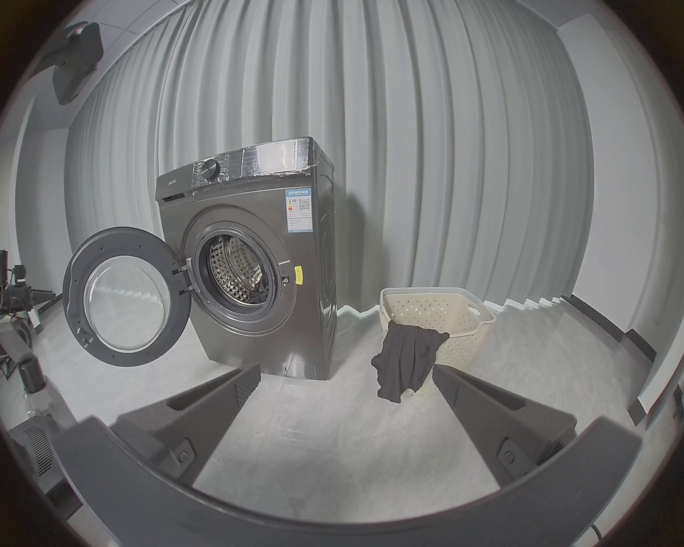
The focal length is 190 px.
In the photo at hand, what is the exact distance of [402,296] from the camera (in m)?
0.73

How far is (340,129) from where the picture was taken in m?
0.81

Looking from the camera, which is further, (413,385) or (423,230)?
(423,230)

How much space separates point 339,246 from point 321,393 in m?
0.73

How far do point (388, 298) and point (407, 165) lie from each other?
0.71 meters

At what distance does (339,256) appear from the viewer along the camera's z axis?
103.2cm

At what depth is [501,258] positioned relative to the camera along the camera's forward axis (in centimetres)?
102.7

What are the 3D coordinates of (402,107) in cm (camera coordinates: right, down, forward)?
(31.7, -87.8, 74.3)

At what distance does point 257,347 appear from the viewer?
0.65 metres

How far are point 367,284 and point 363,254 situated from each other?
0.594 feet

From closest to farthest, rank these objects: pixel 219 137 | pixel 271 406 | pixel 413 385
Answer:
pixel 413 385 → pixel 271 406 → pixel 219 137

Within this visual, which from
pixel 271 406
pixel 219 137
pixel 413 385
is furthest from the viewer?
pixel 219 137

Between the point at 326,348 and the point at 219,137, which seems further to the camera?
the point at 219,137

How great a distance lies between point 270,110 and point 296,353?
4.012 ft

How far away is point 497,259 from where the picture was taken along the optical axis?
40.64 inches

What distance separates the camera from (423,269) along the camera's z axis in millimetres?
1075

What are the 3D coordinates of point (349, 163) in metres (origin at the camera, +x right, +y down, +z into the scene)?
(0.037, -0.572, 0.872)

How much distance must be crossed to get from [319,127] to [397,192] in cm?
53.7

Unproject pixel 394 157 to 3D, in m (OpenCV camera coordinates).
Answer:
(0.275, -0.618, 0.864)

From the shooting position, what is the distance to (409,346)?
0.48 meters

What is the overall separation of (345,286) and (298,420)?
73.3 cm

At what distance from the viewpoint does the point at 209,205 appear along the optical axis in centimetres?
44.9
